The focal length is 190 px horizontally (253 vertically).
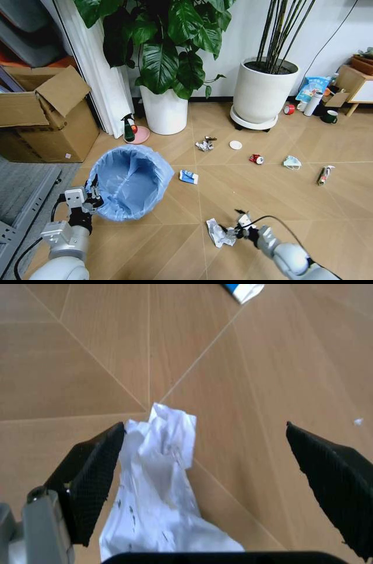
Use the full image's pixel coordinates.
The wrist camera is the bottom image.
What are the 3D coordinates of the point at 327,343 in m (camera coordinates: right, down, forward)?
(0.239, -0.103, 0.311)

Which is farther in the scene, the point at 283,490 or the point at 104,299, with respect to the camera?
the point at 104,299

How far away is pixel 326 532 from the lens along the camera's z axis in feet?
0.628

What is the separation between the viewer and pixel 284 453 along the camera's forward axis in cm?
22.5

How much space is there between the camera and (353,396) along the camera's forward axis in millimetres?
267

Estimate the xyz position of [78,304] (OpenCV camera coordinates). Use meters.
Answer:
(-0.179, -0.153, 0.314)

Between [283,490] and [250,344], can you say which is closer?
[283,490]

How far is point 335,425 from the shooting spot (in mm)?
246

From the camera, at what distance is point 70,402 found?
237 mm

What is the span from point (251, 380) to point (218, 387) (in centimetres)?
5.1

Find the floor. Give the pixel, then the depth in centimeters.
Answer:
(76,349), 27.3 centimeters

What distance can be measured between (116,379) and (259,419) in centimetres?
19.3

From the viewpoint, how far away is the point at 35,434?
0.712ft

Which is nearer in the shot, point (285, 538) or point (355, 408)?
point (285, 538)

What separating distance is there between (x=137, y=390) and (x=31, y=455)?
0.429ft

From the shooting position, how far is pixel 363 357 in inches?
11.88

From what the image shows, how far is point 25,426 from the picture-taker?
0.724 feet

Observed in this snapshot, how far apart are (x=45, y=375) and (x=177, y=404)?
0.597 ft
